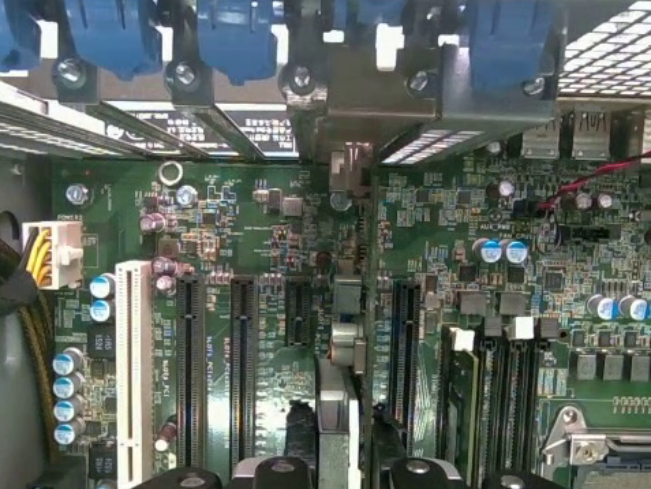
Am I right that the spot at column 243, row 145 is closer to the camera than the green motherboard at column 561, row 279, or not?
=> Yes.
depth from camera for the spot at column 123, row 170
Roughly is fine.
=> It's about 20 centimetres away.
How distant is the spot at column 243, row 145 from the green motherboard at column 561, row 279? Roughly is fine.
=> Around 13 centimetres.
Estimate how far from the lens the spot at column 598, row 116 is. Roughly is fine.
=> 19 centimetres, roughly.
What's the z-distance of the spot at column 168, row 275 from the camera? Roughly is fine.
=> About 20 centimetres.
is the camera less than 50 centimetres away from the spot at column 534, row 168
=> Yes.
